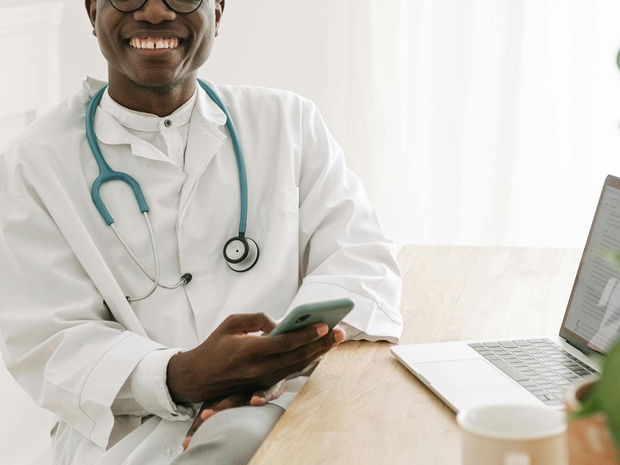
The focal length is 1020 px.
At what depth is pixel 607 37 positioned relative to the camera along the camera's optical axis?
2818 millimetres

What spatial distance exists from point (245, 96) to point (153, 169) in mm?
273

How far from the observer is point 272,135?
1883 millimetres

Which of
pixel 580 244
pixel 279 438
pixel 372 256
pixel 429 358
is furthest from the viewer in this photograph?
pixel 580 244

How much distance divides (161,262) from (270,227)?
8.0 inches

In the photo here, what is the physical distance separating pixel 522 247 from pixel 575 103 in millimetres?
933

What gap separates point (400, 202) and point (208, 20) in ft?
4.24

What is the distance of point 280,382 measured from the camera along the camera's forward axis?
1.53 metres

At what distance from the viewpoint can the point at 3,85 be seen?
2692 mm

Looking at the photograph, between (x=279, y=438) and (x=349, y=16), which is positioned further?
(x=349, y=16)

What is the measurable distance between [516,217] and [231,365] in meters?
1.70

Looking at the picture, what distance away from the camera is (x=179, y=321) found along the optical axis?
1.69 metres

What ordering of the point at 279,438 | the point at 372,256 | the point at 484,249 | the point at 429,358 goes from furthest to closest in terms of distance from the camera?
the point at 484,249
the point at 372,256
the point at 429,358
the point at 279,438

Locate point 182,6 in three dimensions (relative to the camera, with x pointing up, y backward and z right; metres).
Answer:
(0.40, -1.80, -0.23)

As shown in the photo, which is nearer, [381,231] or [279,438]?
[279,438]

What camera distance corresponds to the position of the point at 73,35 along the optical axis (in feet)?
10.0

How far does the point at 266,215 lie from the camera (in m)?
1.80

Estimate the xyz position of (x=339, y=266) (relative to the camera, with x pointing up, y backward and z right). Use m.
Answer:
(-0.06, -1.74, 0.05)

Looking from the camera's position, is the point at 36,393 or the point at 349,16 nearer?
the point at 36,393

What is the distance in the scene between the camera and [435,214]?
302cm

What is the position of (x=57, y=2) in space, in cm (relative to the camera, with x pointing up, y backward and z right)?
(67, -295, -74)

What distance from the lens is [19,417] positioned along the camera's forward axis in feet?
9.49

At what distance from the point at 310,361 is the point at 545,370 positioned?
33 centimetres
